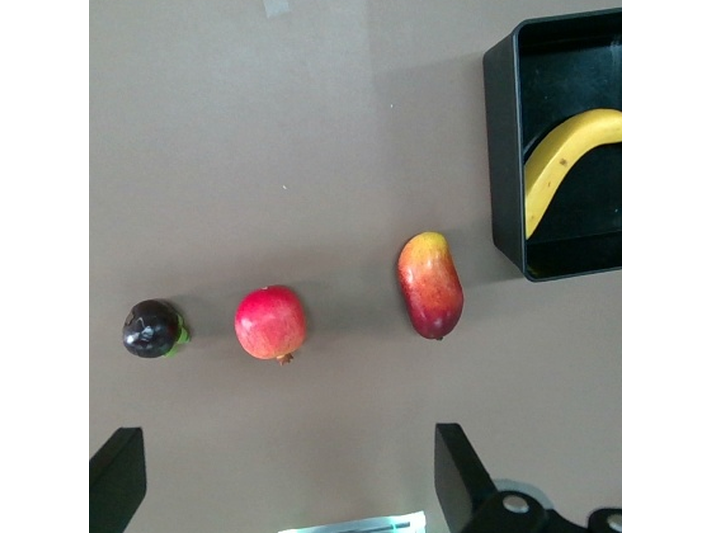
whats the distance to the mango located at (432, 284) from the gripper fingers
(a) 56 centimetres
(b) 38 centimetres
b
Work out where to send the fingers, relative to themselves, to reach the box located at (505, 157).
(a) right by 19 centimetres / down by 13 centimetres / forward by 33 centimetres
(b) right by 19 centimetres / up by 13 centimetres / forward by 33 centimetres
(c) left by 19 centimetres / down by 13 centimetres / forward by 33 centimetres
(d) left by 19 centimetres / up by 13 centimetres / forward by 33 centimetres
b
